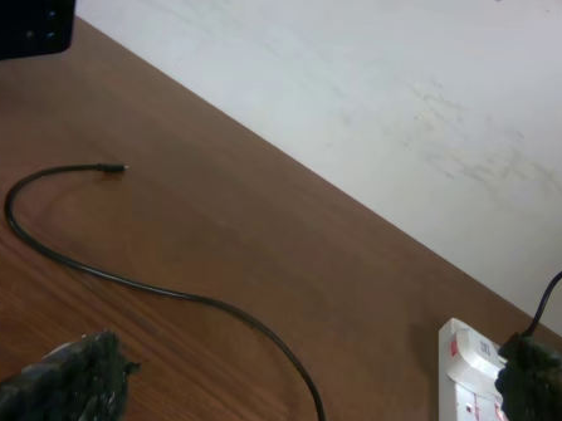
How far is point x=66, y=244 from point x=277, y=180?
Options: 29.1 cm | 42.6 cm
29.1 cm
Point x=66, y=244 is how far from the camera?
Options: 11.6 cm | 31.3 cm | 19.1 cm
31.3 cm
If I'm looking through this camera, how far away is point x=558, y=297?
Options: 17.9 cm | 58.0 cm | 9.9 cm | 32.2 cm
58.0 cm
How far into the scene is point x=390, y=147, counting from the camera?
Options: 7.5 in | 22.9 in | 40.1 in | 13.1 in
22.9 in
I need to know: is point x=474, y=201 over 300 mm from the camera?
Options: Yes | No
Yes
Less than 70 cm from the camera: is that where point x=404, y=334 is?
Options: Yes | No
Yes
